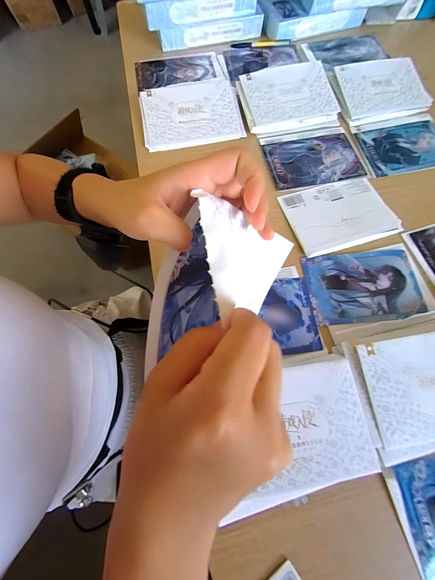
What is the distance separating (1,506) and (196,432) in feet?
0.561

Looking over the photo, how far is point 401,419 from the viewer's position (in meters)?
0.291

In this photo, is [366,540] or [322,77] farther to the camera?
[322,77]

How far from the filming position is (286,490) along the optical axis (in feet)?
0.855

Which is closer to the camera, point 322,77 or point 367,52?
point 322,77

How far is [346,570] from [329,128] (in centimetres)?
66.4

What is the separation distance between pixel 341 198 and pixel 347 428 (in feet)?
1.160

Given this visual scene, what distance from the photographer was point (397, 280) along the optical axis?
0.359m

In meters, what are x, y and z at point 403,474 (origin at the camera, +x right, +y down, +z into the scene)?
(0.221, 0.219, 0.284)

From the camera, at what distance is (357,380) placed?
11.84 inches

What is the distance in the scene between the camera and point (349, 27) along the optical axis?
1.780ft

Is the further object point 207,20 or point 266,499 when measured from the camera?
point 207,20

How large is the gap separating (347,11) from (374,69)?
0.690ft

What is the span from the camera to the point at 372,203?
1.282 feet

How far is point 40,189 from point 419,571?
59.6 centimetres

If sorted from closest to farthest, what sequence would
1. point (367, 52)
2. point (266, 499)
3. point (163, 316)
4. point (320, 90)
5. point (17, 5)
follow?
point (163, 316), point (266, 499), point (320, 90), point (367, 52), point (17, 5)

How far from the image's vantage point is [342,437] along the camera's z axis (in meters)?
0.278

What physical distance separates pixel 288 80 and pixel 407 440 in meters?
0.627

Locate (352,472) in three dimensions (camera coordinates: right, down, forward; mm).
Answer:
(154, 208, 271)

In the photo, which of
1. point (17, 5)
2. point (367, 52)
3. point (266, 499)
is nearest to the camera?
point (266, 499)

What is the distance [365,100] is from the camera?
44.9 centimetres

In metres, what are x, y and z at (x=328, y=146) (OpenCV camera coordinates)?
(0.213, -0.280, 0.425)

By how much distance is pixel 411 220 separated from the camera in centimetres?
39.4
